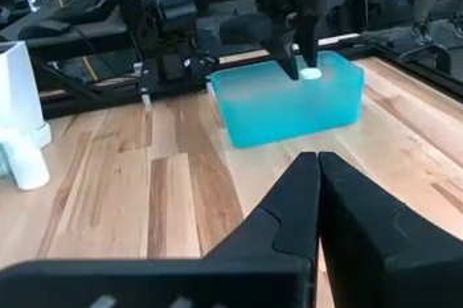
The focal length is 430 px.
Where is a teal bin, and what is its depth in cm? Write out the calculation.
Position in the image: (277, 109)
Edge pixels: (221, 111), (362, 83)
Apparent span = sqrt((362 - 221)**2 + (111 - 83)**2) = 144 px
Real span ~ 17.3 cm
Distance from the camera = focal length * real span / apparent span = 430 * 17.3 / 144 = 51.7 cm
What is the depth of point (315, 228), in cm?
6.8
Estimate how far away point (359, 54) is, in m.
0.781
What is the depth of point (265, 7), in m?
0.499
